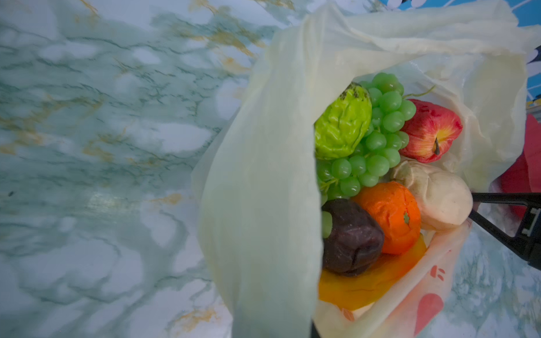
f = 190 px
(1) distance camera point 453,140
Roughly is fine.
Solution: 7 inches
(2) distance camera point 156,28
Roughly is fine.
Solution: 6 inches
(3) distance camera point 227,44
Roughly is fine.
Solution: 7 inches
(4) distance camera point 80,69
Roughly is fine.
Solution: 6 inches
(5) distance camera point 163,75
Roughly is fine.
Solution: 6 inches
